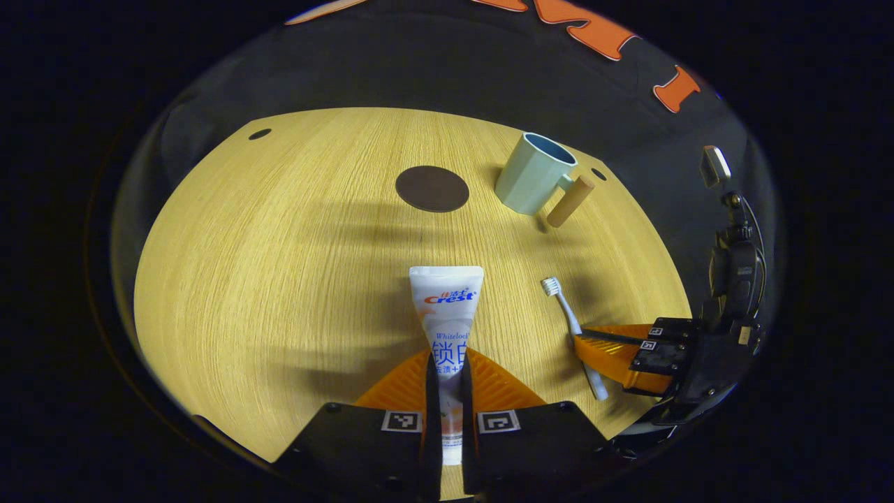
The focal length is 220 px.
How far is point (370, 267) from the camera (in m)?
0.195
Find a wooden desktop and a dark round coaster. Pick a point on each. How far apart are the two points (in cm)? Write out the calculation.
Wooden desktop: pixel (279, 265), depth ≈ 16.9 cm
Dark round coaster: pixel (431, 188), depth ≈ 26.4 cm
Offset across the image ≈ 17.7 cm
Depth offset = 26.4 - 16.9 = 9.5 cm
Total distance = √(offset across the image² + depth offset²) = √(17.7² + 9.5²) = 20.1 cm
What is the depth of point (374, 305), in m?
0.177
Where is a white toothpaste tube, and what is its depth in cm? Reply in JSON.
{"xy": [446, 307], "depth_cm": 12.8}
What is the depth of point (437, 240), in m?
0.227
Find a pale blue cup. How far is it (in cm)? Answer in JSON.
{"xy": [532, 172], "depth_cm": 22.9}
